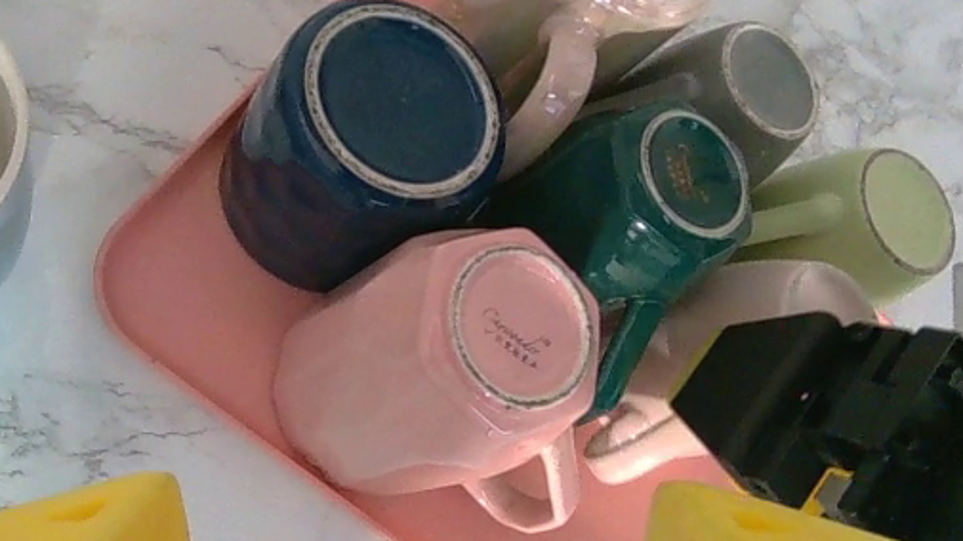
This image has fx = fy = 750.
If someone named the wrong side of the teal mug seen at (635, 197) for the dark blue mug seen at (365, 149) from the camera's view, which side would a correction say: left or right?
Left.
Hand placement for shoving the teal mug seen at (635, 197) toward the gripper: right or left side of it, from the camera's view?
Right.
